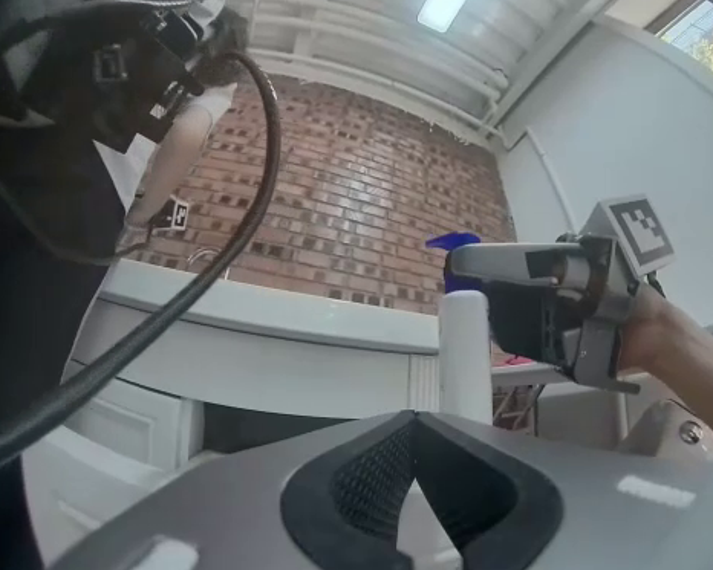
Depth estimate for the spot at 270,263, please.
Approximately 32.8 in.
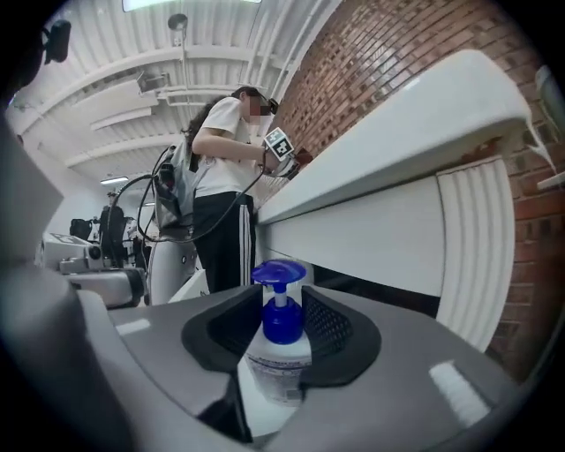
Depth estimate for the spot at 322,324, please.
Approximately 3.0 in.
